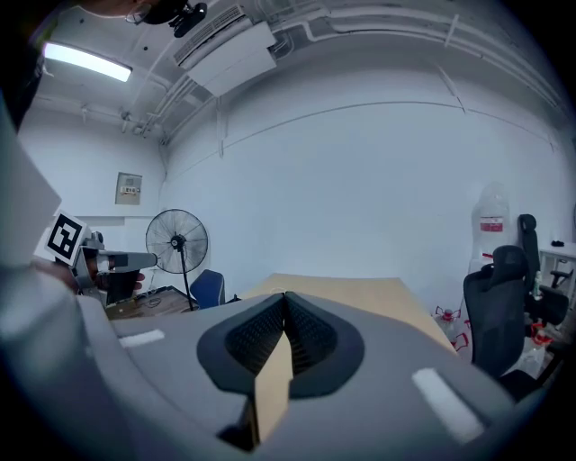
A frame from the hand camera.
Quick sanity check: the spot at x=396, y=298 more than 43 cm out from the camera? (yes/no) yes
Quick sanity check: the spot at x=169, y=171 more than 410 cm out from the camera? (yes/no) no
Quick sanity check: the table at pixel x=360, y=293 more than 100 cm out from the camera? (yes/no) no
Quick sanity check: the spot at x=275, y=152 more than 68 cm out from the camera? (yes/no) yes
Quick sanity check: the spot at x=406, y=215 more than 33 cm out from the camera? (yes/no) yes
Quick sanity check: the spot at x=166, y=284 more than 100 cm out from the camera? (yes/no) yes
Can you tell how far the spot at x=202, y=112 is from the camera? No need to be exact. 172 cm
